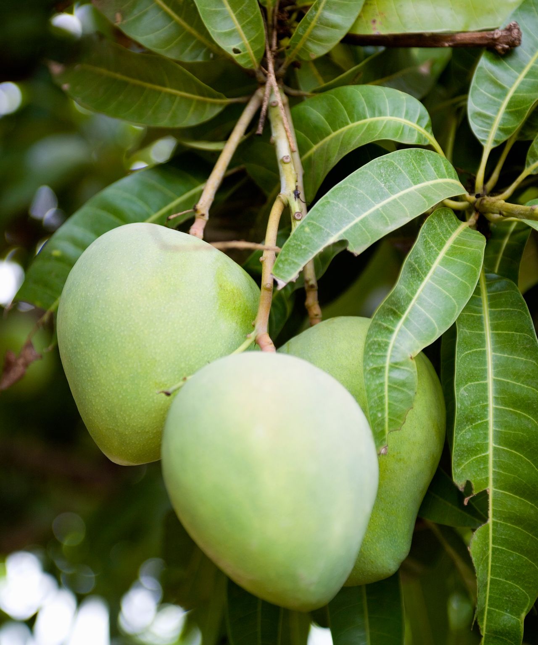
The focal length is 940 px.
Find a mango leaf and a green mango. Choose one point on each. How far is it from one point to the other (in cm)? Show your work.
Mango leaf: pixel (418, 315), depth ~ 38.5 cm
Green mango: pixel (402, 444), depth ~ 39.1 cm
Gap in the image plane ~ 5.4 cm
Depth gap = 39.1 - 38.5 = 0.6 cm
Distance = sqrt(gap in the image plane**2 + depth gap**2) = sqrt(5.4**2 + 0.6**2) = 5.4 cm
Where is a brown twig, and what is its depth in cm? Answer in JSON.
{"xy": [445, 39], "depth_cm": 48.2}
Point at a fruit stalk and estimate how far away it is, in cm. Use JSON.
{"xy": [309, 267], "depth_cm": 43.6}
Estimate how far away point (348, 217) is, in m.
0.385
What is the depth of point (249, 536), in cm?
32.1
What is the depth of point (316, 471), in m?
0.325
